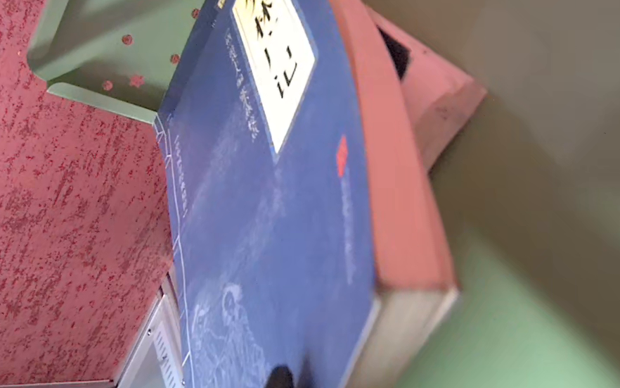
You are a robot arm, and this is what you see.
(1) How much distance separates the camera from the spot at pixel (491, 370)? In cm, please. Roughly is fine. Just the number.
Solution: 12
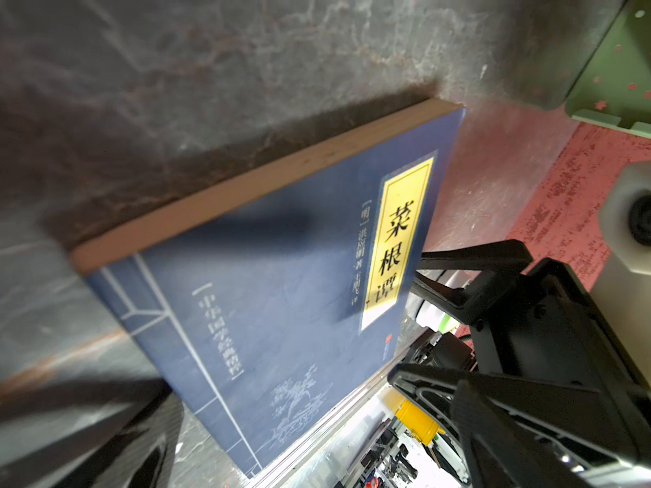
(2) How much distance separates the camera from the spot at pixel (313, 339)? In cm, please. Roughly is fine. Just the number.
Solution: 12
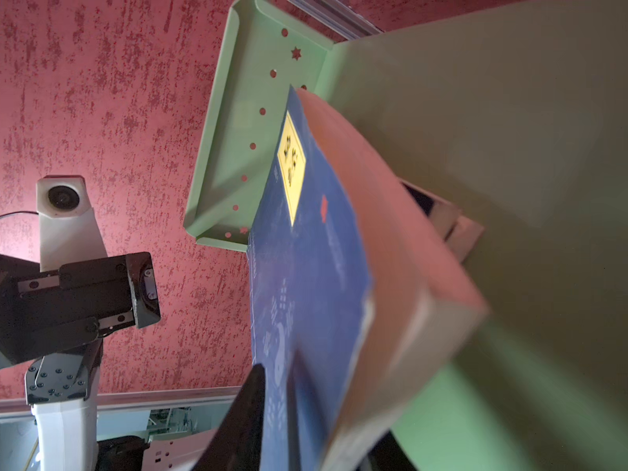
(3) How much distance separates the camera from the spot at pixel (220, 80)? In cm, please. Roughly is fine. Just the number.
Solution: 21
